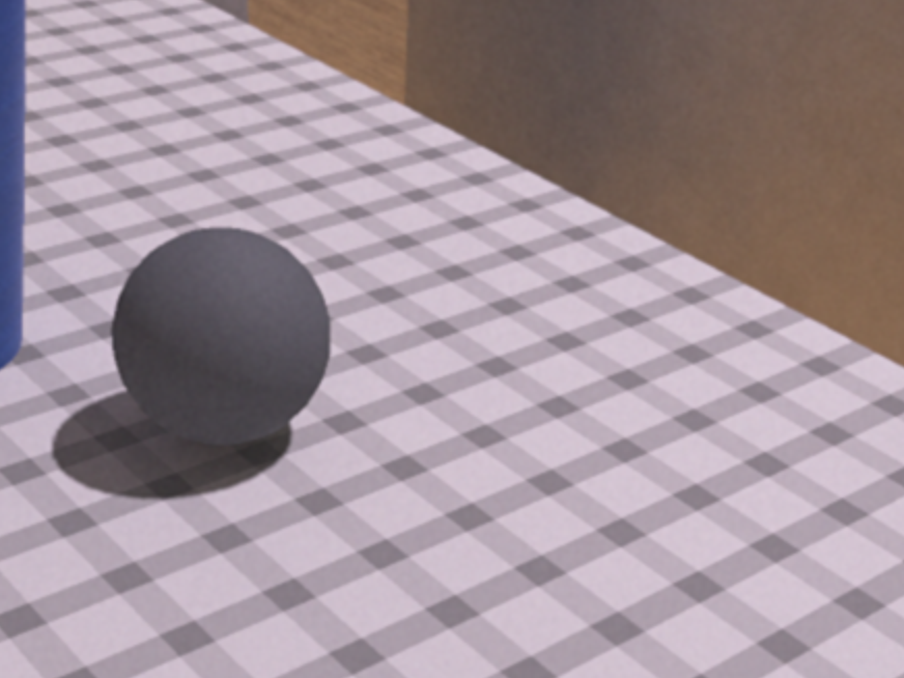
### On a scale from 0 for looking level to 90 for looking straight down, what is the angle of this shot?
29 degrees.

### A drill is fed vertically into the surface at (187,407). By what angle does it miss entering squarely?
78 degrees.

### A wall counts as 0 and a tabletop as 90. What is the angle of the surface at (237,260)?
70 degrees.

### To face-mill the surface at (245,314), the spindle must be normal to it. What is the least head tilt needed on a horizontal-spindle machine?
40 degrees.

